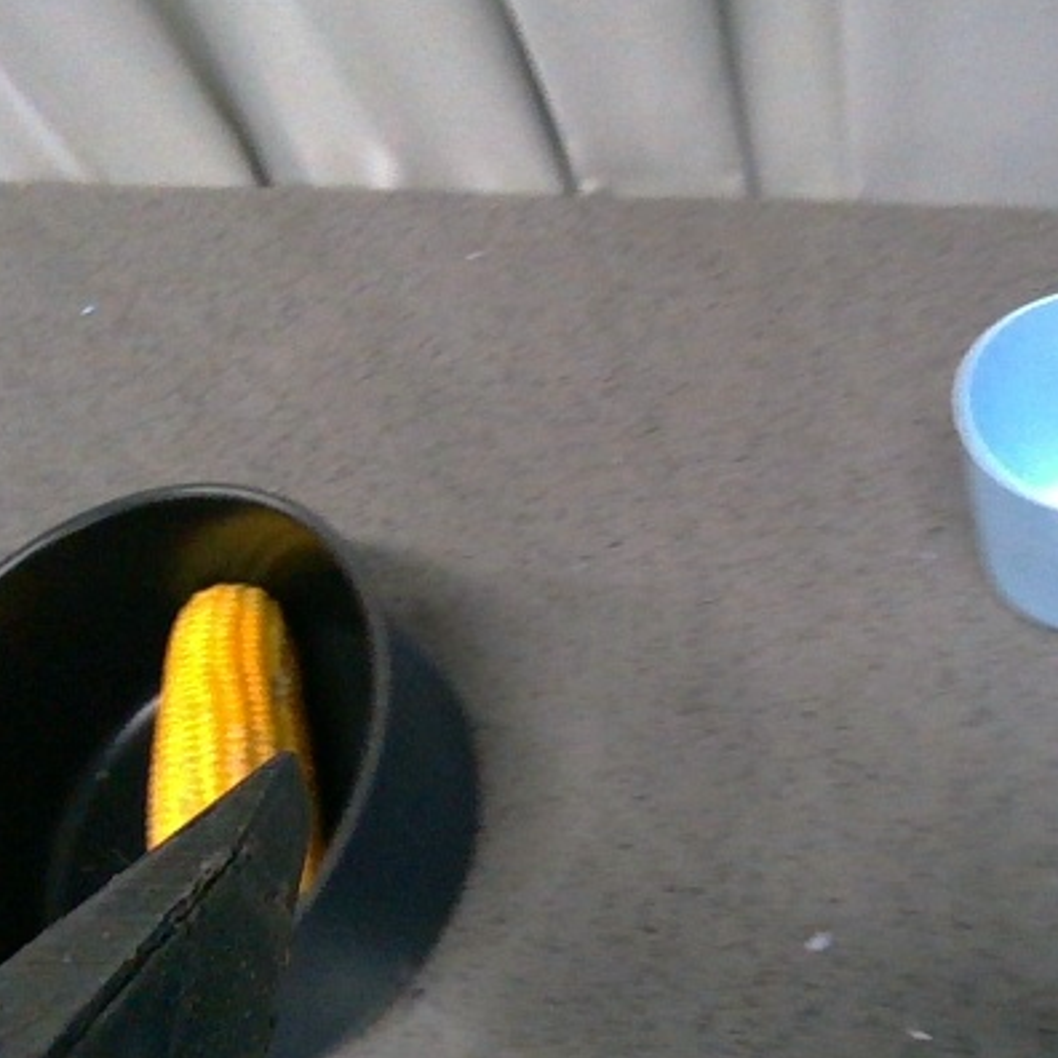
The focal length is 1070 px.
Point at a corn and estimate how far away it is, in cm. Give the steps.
Position in the image: (233, 674)
Endpoints: (156, 737), (305, 737)
Apparent size = 305 - 156 = 149 px
Actual size: about 4.5 cm
Distance = focal length * actual size / apparent size = 1070 * 4.5 / 149 = 32.3 cm
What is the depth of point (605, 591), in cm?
38.0
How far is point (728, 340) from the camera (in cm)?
43.1
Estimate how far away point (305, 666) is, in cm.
37.5
